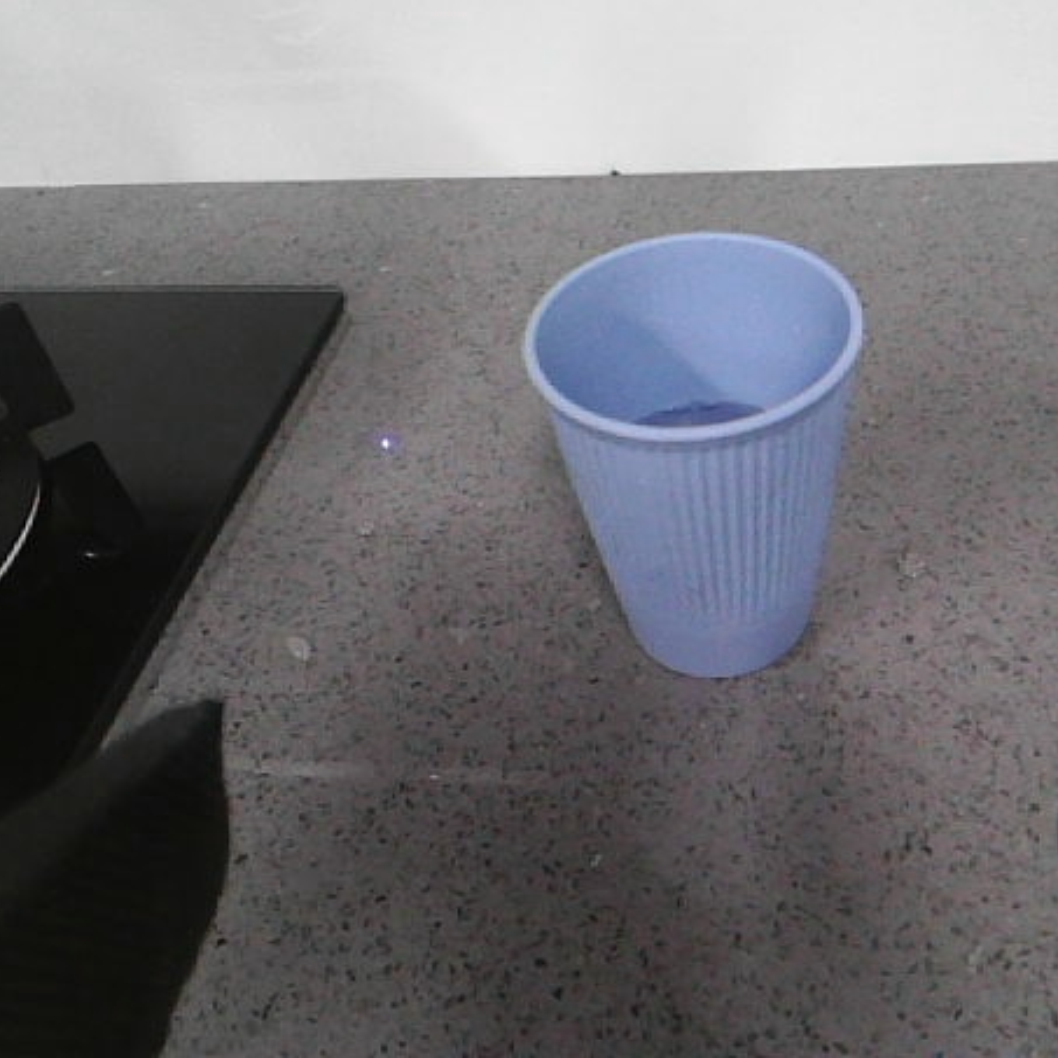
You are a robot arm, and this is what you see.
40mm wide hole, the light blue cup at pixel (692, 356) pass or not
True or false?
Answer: False
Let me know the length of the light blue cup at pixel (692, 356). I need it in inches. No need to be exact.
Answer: About 5in
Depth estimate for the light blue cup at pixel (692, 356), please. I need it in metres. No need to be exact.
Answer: About 0.33m
